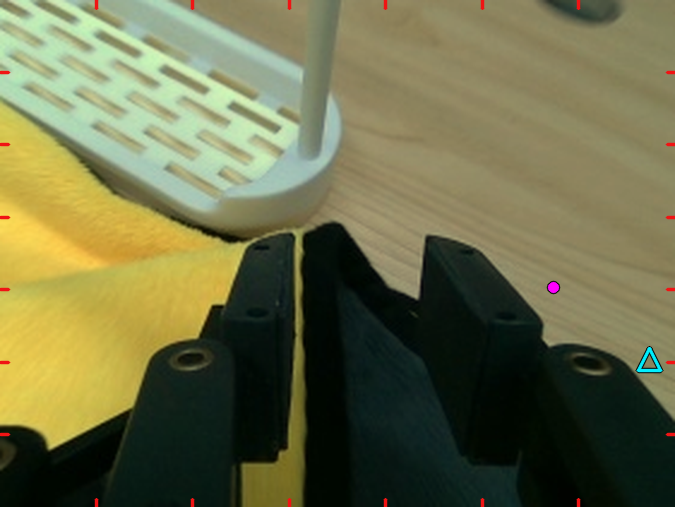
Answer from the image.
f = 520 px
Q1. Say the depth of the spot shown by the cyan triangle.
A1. Around 17.4 cm.

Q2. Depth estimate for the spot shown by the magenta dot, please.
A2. Around 18.3 cm.

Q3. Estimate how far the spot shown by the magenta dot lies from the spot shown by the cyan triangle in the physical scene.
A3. Around 3.7 cm.

